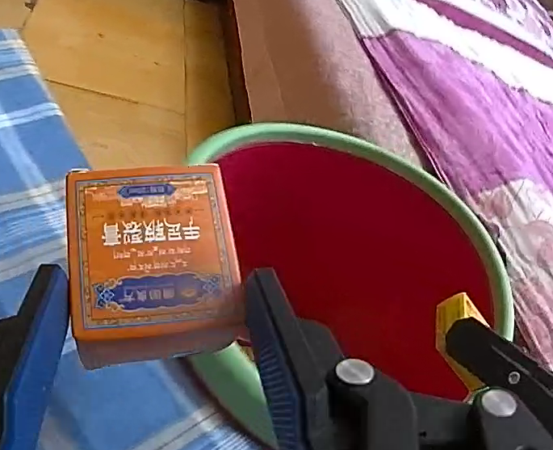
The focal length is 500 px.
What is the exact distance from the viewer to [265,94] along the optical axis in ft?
3.50

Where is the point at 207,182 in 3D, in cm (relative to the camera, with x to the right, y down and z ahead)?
(-1.9, -1.2, 13.6)

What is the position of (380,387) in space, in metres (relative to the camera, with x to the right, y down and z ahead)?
(0.019, 0.028, 0.082)

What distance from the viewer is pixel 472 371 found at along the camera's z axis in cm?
18.9

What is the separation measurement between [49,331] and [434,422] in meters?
0.08

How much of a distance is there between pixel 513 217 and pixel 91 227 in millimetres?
567

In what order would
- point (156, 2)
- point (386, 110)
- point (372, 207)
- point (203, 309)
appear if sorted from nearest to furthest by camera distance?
1. point (203, 309)
2. point (372, 207)
3. point (386, 110)
4. point (156, 2)

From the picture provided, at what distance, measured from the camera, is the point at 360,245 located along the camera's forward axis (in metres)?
0.43

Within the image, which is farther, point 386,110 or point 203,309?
point 386,110

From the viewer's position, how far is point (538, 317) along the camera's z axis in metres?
0.48

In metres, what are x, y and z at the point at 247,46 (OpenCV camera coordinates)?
(-0.066, -0.460, 1.232)

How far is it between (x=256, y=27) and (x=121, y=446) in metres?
1.18

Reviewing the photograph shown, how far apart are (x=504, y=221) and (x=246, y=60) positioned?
0.85 m

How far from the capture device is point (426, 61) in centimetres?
80.0

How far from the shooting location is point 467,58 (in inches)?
37.15

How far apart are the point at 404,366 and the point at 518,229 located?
0.28 m

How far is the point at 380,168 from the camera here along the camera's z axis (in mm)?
390

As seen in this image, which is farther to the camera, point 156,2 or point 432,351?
point 156,2

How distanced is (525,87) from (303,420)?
4.128 feet

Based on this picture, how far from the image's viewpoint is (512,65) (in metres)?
1.18

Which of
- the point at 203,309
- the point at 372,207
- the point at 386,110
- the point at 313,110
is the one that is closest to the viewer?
the point at 203,309

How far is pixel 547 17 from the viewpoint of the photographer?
204.6 cm

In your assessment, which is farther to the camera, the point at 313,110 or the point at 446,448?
the point at 313,110
